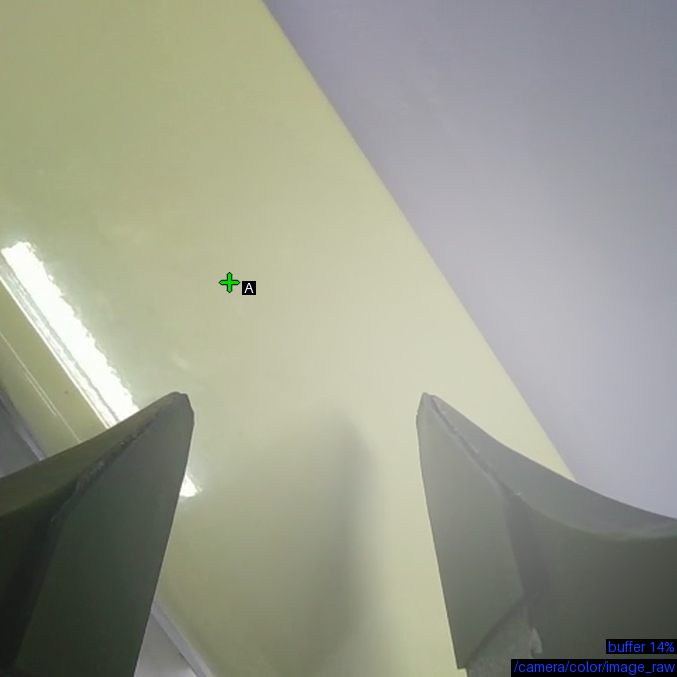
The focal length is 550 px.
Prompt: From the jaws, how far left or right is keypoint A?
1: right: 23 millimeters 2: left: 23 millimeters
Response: 2

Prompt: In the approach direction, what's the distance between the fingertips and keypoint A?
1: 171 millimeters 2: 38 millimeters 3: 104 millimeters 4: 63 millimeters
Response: 2

